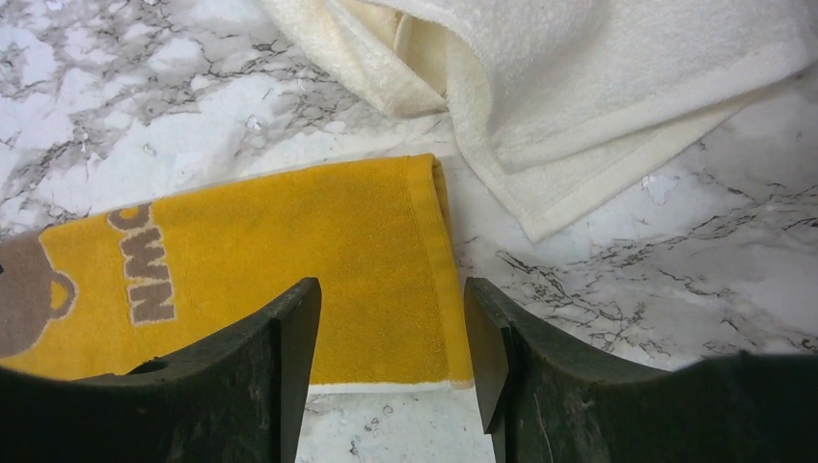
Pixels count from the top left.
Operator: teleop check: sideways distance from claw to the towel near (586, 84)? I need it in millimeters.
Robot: Roughly 91 mm right.
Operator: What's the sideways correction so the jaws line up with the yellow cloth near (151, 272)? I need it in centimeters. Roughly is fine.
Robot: Around 17 cm left.
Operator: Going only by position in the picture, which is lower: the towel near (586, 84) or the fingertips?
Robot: The fingertips are lower in the picture.
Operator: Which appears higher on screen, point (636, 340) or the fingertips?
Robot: In the frame, the fingertips appear higher than point (636, 340).
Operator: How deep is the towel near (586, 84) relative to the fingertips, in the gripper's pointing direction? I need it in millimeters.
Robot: The towel near (586, 84) is 98 mm ahead.
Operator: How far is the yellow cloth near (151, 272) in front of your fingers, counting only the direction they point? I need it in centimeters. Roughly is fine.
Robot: Approximately 8 cm.
